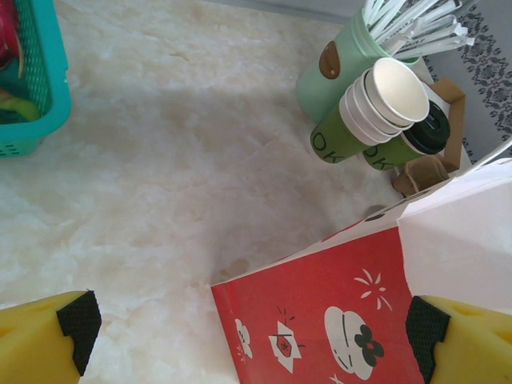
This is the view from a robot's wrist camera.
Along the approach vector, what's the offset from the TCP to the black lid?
around 34.6 centimeters
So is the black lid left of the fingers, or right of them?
right
